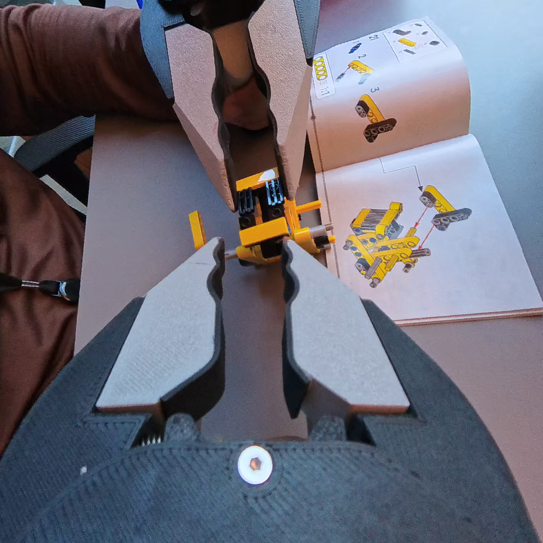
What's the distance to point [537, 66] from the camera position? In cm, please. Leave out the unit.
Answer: 20.2
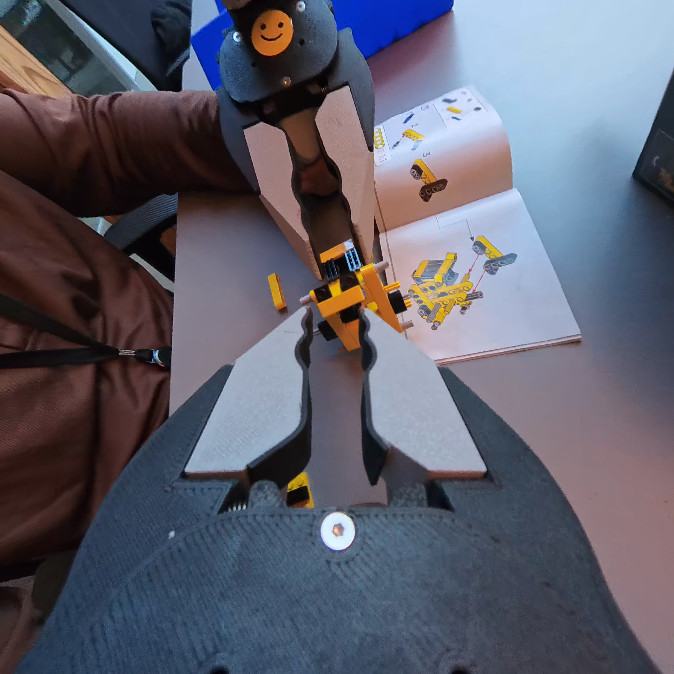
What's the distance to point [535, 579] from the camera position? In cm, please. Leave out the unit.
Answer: 4.4
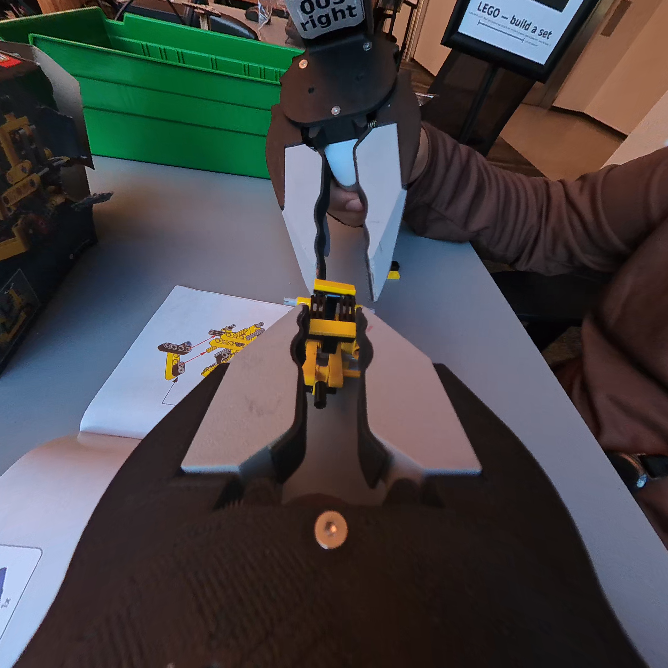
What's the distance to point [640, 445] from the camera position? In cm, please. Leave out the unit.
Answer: 24.1
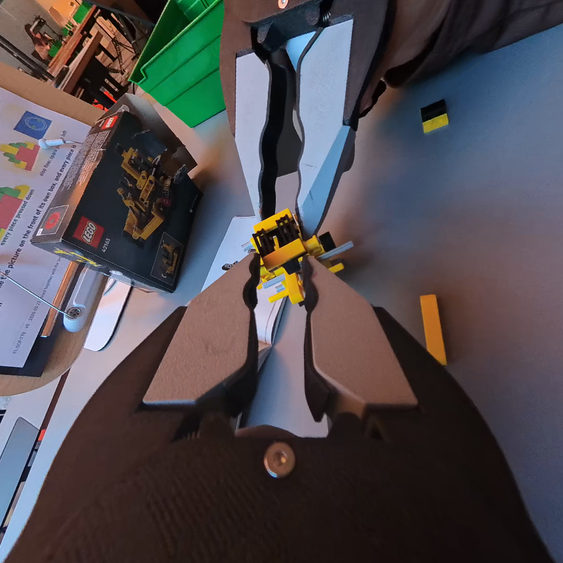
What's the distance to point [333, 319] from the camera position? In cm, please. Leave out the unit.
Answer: 8.8
